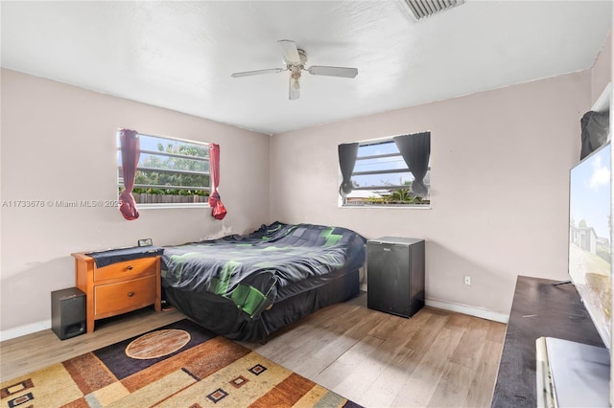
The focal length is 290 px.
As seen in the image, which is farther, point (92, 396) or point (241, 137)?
point (241, 137)

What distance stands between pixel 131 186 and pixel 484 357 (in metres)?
3.87

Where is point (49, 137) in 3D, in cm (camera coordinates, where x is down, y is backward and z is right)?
(-65, -278, -250)

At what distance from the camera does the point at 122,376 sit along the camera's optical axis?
202cm

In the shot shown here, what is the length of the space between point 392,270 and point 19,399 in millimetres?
3098

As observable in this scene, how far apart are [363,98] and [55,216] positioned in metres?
3.43

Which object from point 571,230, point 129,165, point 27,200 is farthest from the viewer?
point 129,165

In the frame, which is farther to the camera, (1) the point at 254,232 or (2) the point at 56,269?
(1) the point at 254,232

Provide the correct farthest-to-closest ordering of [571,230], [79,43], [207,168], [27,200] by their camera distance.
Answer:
[207,168]
[27,200]
[79,43]
[571,230]

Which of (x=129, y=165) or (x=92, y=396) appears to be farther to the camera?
(x=129, y=165)

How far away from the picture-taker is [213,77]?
2.71m

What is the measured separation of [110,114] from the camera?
318cm

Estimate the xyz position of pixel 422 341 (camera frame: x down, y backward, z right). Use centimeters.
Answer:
(122, -254, 103)

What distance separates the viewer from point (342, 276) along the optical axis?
3514mm

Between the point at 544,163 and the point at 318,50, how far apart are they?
2.38 meters

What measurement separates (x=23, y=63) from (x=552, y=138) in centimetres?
479

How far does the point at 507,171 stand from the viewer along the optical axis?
292 cm

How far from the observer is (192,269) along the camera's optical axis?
2816mm

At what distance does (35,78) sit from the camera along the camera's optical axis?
2.69 meters

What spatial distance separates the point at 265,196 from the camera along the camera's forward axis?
16.5 feet

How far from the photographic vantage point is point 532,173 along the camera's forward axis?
2.79m

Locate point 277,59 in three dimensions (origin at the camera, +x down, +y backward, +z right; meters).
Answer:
(-1.21, -2.39, -0.24)

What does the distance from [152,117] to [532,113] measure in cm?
419
